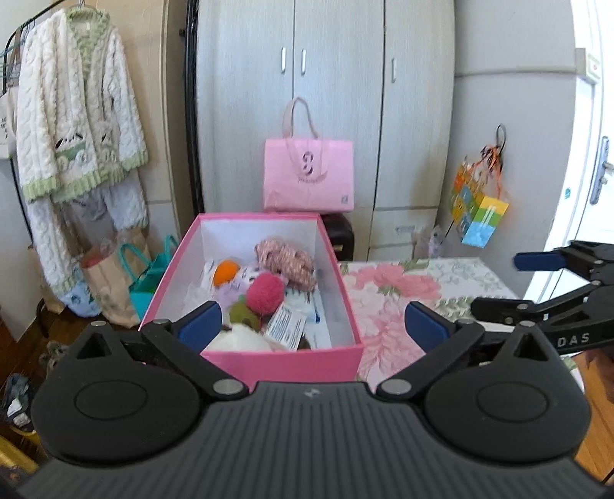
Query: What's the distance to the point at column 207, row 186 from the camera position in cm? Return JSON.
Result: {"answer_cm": 106.1}
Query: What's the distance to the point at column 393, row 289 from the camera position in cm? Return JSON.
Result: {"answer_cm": 48.2}
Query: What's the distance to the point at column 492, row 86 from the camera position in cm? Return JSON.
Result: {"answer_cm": 81.3}
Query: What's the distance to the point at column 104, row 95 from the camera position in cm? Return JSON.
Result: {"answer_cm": 73.5}
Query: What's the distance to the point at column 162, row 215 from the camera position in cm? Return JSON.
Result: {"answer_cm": 118.9}
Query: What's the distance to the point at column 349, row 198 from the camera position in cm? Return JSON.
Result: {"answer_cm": 100.4}
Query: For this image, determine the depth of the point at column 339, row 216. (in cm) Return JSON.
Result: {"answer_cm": 108.2}
